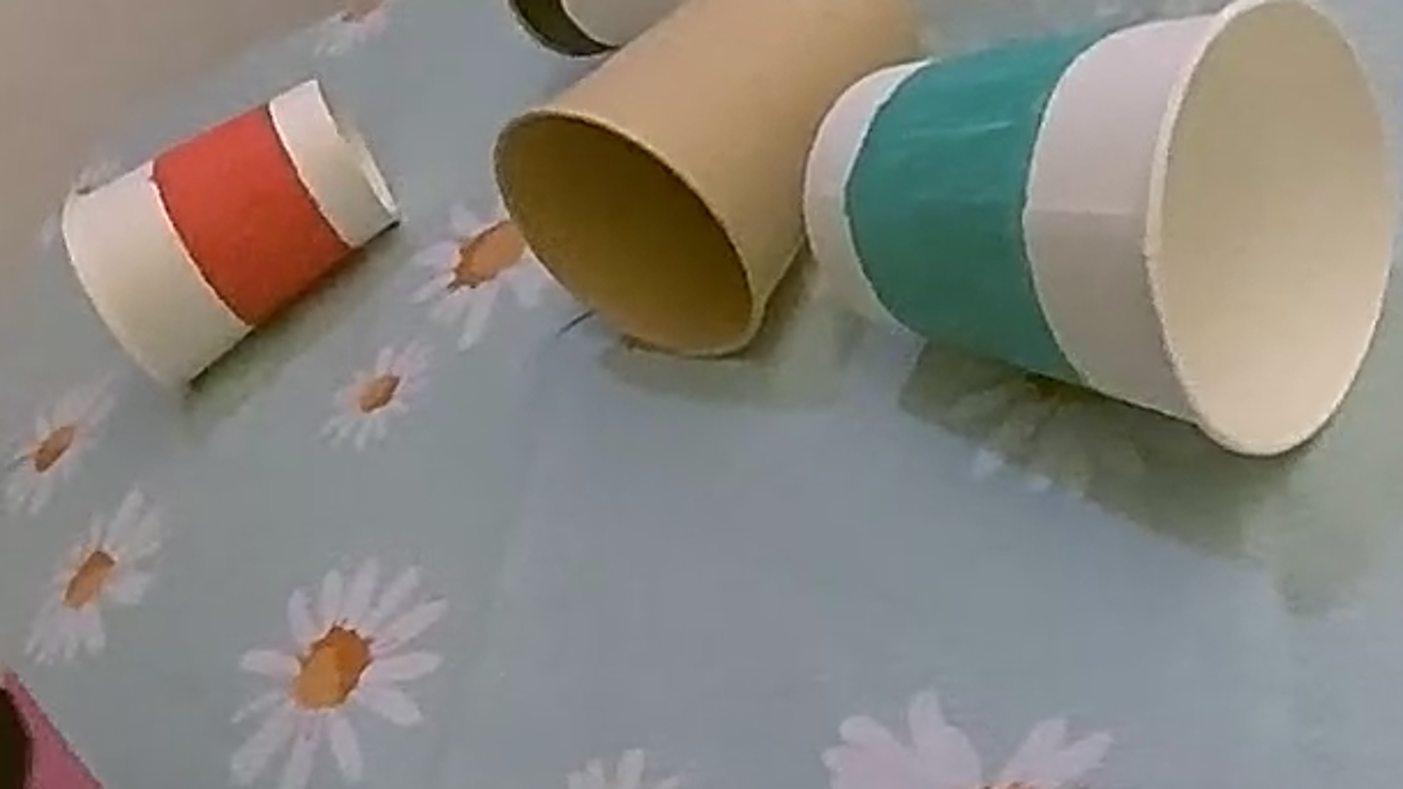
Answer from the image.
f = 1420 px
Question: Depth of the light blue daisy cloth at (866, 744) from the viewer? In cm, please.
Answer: 24.1

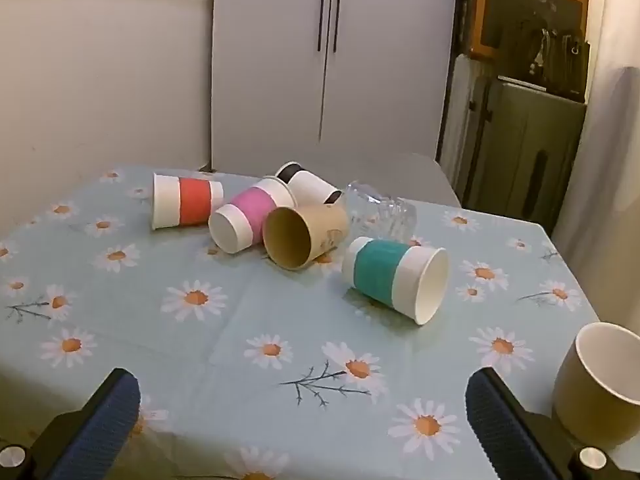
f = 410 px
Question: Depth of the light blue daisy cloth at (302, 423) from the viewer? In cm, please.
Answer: 27.3

